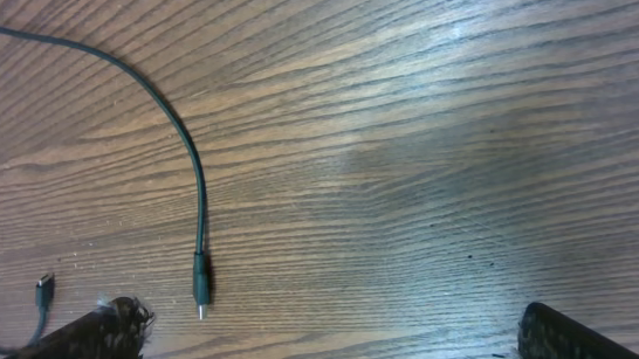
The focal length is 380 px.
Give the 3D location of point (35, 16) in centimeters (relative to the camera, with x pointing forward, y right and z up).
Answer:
(26.3, -19.0, 10.9)

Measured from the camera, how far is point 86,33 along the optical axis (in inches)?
9.84

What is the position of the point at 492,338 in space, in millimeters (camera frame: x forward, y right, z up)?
(201, 94, -87)

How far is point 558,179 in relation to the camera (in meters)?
0.169

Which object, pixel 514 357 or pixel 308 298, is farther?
pixel 308 298

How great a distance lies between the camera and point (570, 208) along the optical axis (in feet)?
0.559

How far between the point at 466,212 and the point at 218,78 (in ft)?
0.512

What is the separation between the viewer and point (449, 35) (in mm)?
171

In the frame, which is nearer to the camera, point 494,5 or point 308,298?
point 494,5

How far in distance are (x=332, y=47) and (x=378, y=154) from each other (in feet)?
0.196

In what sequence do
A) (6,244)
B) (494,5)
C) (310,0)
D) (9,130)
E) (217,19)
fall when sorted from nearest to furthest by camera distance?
(494,5), (310,0), (217,19), (9,130), (6,244)

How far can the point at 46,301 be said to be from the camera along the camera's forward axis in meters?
0.339

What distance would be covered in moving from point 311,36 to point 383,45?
3.8 centimetres

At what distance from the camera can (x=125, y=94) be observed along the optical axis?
0.823 feet

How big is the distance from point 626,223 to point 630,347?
0.211 feet

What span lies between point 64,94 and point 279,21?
17.3 cm

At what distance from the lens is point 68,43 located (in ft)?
0.837

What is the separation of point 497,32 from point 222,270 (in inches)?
8.44

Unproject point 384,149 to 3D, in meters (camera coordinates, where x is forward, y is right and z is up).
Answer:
(0.197, 0.034, 0.016)

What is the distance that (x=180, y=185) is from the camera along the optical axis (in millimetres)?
253

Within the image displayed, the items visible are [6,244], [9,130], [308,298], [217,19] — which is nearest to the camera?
[217,19]

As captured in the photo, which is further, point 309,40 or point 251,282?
point 251,282

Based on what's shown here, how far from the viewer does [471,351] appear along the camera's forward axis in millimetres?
207
